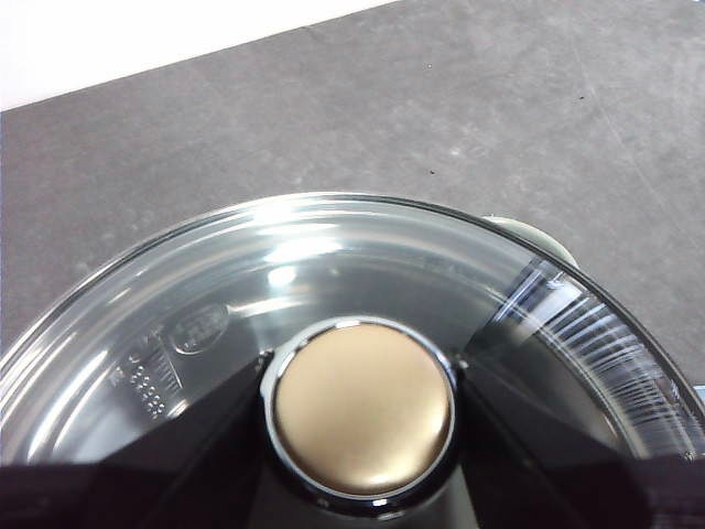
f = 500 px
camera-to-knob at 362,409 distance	100mm
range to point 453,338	167mm
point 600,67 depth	600mm
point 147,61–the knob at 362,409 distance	560mm
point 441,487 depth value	97mm
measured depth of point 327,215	166mm
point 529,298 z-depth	155mm
